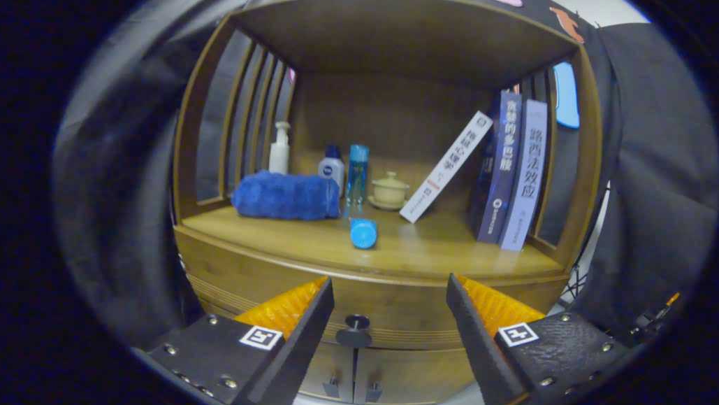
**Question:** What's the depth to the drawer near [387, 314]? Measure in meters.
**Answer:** 0.219 metres.

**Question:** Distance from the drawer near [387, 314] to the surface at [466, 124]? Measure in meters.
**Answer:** 0.521 metres.

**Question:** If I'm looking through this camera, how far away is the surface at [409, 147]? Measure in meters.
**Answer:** 0.539 metres.

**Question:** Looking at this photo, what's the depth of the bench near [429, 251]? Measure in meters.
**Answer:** 0.279 metres.

